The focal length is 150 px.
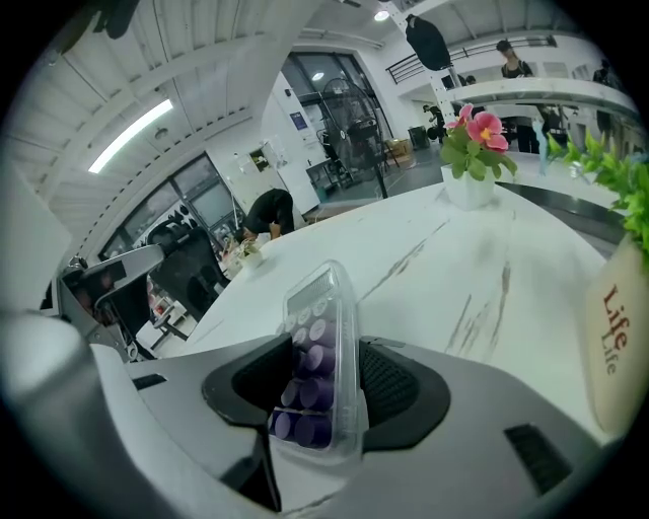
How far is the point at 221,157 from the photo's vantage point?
2306 mm

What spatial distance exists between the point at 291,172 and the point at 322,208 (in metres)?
0.943

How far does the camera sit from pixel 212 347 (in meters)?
0.207

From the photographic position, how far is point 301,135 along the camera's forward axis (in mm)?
2899

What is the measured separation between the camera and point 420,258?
0.168 m

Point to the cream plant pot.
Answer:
(616,341)

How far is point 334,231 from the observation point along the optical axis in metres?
0.336

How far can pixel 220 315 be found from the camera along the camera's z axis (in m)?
0.276

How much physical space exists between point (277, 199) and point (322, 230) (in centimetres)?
150.6

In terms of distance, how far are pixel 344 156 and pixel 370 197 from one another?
1117 mm

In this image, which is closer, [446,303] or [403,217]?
[446,303]

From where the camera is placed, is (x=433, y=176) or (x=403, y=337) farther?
(x=433, y=176)

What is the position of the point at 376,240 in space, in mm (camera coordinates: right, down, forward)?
(81, -34, 238)

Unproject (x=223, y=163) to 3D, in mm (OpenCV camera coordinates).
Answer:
(-1998, -1915, 2358)

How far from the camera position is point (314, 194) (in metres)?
3.039

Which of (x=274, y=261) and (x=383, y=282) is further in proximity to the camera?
(x=274, y=261)

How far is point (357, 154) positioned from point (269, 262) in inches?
41.89

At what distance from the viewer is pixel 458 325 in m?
0.096
